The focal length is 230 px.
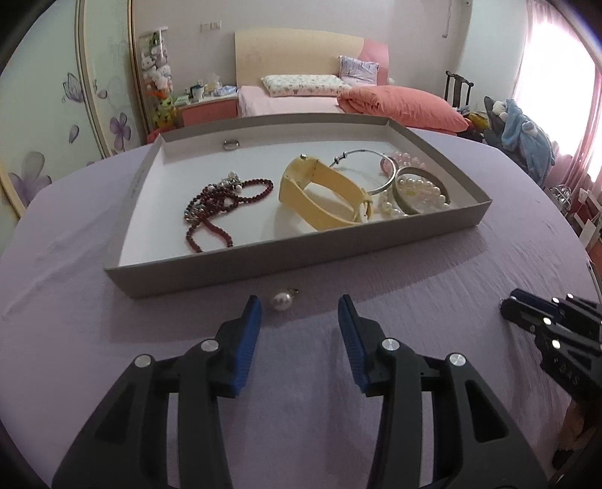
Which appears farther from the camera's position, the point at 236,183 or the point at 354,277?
the point at 236,183

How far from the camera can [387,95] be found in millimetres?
962

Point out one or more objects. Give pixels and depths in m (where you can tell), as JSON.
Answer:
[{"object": "loose pearl earring", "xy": [281, 301], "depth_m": 0.127}, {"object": "metal bangle", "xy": [421, 190]}, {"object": "purple tablecloth", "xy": [432, 301], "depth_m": 0.139}, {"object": "dark red bead necklace", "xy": [214, 205]}, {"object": "thin silver bangle", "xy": [370, 169]}, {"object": "cream watch band", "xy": [323, 195]}]

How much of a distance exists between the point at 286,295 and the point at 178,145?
0.770 ft

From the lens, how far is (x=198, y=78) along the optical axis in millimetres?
1453

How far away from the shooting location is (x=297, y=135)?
27.6 centimetres

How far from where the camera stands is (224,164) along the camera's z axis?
0.23 metres

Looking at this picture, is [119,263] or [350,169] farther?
[350,169]

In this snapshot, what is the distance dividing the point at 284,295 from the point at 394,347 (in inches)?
2.78

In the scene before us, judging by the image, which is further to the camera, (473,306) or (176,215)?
(176,215)

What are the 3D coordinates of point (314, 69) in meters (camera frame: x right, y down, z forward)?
(0.126, -1.578, 1.628)

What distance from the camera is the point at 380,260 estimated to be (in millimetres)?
160

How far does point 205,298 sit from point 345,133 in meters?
0.28

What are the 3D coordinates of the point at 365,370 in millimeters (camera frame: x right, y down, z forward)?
(22, 43, 69)

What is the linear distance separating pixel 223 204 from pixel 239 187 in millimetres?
22

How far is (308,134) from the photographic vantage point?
28.0 cm

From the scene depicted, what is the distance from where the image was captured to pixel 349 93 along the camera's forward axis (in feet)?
3.84

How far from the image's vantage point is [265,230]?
0.17 m
